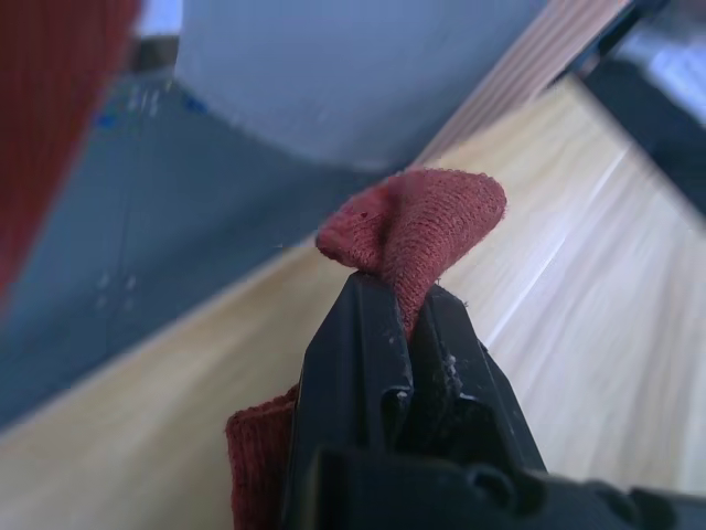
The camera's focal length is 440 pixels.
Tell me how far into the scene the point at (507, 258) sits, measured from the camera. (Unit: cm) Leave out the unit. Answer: 27.7
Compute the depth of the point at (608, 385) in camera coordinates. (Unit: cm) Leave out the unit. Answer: 26.2
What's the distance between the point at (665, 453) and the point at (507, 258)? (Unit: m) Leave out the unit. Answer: 0.144
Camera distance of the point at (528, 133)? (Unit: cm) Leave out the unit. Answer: 35.0
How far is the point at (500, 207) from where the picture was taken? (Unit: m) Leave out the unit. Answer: 0.095
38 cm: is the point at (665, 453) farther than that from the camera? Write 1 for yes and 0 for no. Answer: 0
